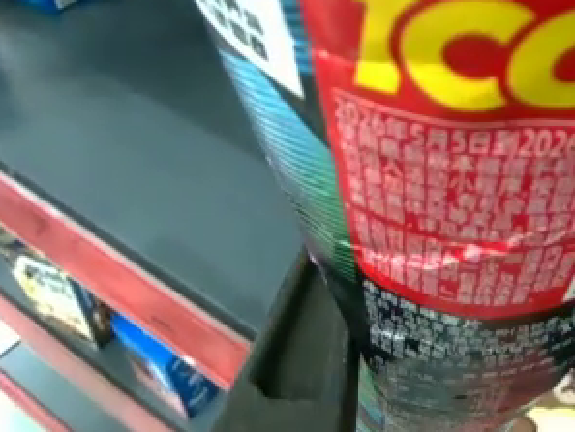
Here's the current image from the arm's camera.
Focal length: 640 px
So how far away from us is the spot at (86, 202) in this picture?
51.1 cm, roughly.
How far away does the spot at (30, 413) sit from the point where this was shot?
It's roughly 142.4 cm from the lens.
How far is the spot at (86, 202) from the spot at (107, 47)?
Roughly 19.9 cm in a straight line.
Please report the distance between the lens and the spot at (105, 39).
It's 65.2 cm away.
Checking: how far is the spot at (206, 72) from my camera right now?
Roughly 59.9 cm.
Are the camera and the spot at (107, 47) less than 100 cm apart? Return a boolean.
True
